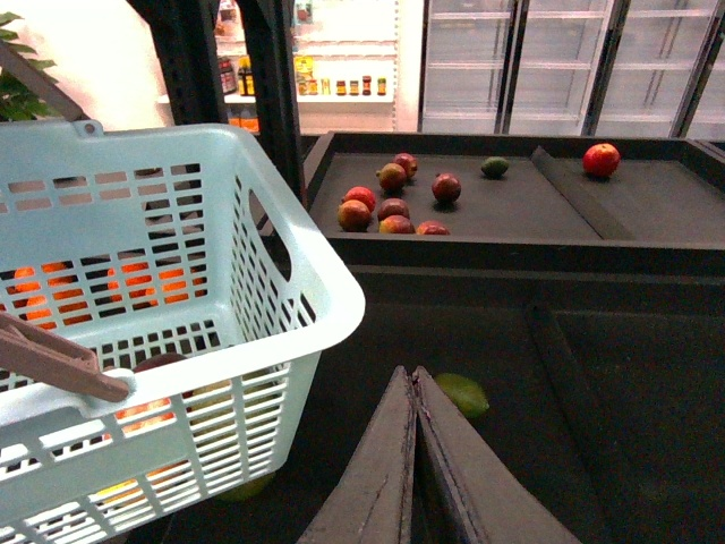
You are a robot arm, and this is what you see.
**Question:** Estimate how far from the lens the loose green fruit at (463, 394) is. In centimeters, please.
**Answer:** About 58.6 centimeters from the camera.

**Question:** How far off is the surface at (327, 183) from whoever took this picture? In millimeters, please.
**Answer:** Roughly 1310 millimeters.

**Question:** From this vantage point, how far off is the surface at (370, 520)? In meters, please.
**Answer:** Close to 0.061 meters.

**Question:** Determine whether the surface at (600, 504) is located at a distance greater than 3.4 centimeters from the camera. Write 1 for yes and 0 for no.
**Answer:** 1

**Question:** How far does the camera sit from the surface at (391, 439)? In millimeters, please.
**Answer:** I'd say 75 millimeters.

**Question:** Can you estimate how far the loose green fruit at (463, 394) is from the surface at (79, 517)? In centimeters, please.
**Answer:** They're about 44.4 centimeters apart.

